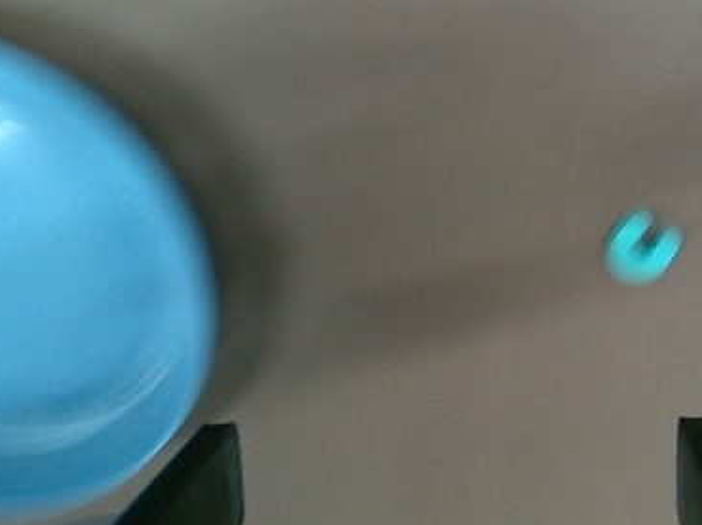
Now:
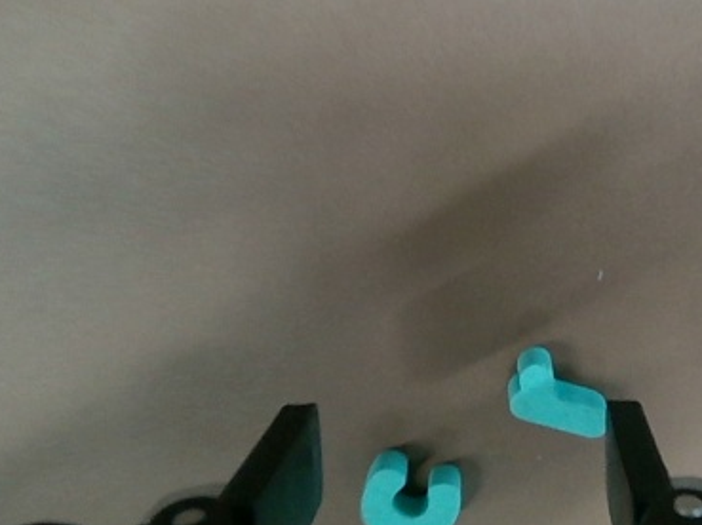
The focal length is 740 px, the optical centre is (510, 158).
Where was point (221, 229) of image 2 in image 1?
[582, 40]
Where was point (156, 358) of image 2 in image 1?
[513, 117]
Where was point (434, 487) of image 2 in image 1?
[662, 243]
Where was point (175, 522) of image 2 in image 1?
on the gripper
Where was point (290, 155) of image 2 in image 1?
[640, 2]
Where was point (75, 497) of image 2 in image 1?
[429, 199]
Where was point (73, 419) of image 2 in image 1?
[446, 146]
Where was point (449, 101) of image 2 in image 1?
out of view
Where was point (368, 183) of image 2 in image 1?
[681, 31]
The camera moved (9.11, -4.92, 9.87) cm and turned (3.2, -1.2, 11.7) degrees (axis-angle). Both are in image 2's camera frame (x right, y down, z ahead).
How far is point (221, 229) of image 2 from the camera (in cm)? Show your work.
Match in image 1: (582, 40)
Lens distortion: small
Corrected for the turn = (582, 40) rotated by (-3.2, 1.2, -11.7) degrees = (576, 68)
Parallax in x = 576 - 221 = 355 px
Pixels from centre = 576 - 510 = 66 px
Depth = (focal length × move right - pixels from centre × move ahead) / parallax = (740 × 9.11 - 66 × 9.87) / 355 = (6741.4 - 651.42) / 355 = 6089.98 / 355 = 17.2 cm
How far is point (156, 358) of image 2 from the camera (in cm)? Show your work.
Match in image 1: (513, 117)
Lens distortion: small
Corrected for the turn = (513, 117) rotated by (-3.2, 1.2, -11.7) degrees = (524, 157)
Parallax in x = 524 - 156 = 368 px
Pixels from centre = 524 - 510 = 14 px
Depth = (focal length × move right - pixels from centre × move ahead) / parallax = (740 × 9.11 - 14 × 9.87) / 368 = (6741.4 - 138.18) / 368 = 6603.22 / 368 = 17.9 cm
